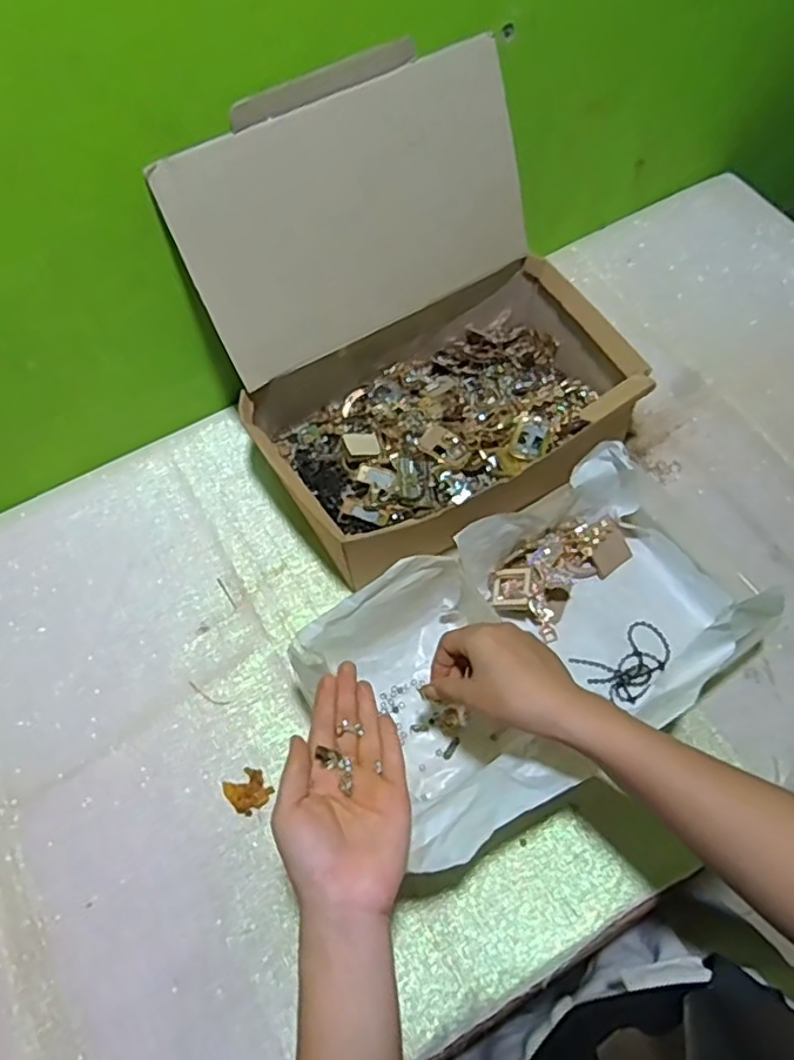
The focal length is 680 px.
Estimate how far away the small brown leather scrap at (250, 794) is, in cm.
56.5
